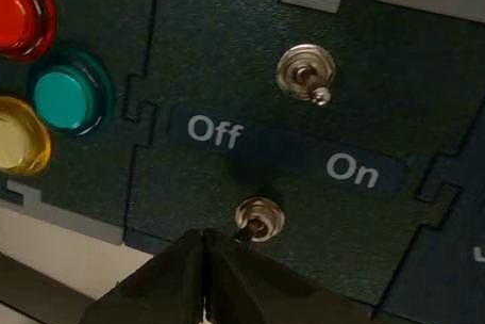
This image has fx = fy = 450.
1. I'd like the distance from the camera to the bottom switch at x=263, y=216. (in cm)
15.7 cm
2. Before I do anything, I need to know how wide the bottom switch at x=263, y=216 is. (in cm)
1.8 cm
